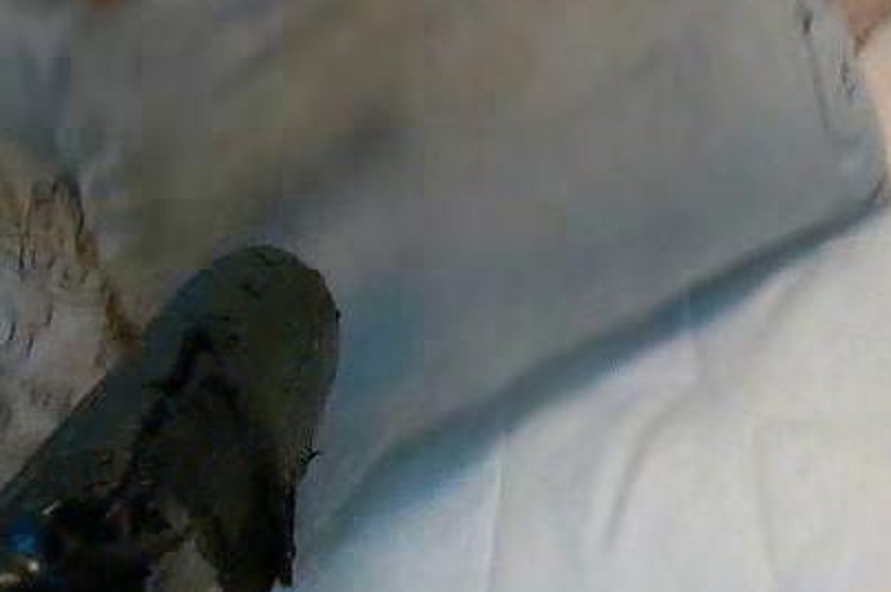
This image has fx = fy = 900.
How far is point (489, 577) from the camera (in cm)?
33.6
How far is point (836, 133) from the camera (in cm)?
45.0
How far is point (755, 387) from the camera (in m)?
0.395
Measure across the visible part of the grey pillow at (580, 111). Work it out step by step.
Real size: about 34.4 cm
Edges: (125, 297), (831, 9)
Size in pixels = sqrt((831 - 125)^2 + (297 - 9)^2) = 762 px
